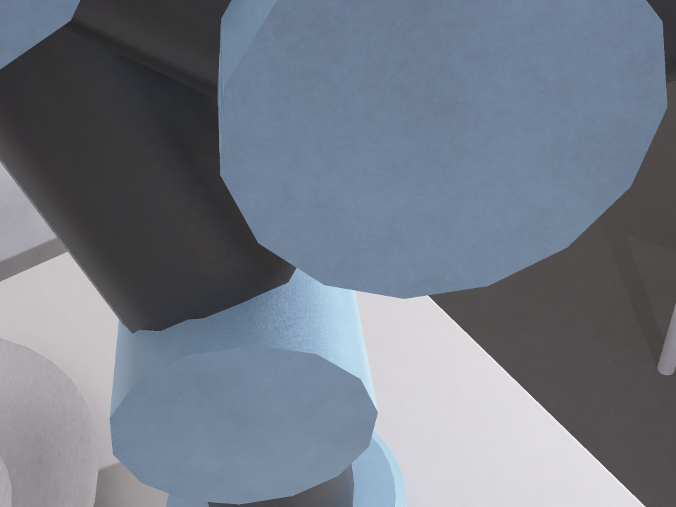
So how far is the spot at x=615, y=88 from the spot at x=273, y=432 (metres)?
Answer:
0.142 meters.
What's the depth of the spot at x=273, y=432 in this frame (metres)?
Answer:
0.236 meters.
I'd like the distance from the camera to the spot at x=579, y=8. Give it in metres.
Answer:
0.124 meters.
At what distance from the camera does the spot at x=638, y=472 appear (metres)?
Answer:
1.318 meters.
What is the Euclidean distance between the spot at x=638, y=472 and the spot at x=248, y=34 (metres)?
Answer:
1.345 meters.
